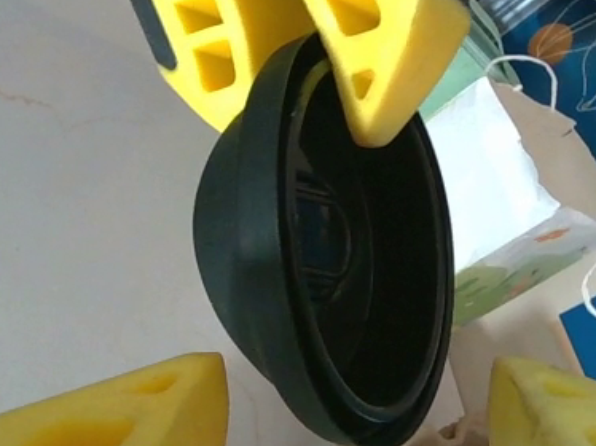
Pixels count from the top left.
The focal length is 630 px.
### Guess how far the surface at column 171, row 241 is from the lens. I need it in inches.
Roughly 20.3 in.

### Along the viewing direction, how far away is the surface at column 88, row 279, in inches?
Depth: 17.5 in.

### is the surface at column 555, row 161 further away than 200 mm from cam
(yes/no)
Yes

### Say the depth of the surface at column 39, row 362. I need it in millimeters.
The depth is 394 mm.

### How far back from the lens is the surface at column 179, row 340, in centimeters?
47.1 cm or so.

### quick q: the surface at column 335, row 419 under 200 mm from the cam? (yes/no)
Yes

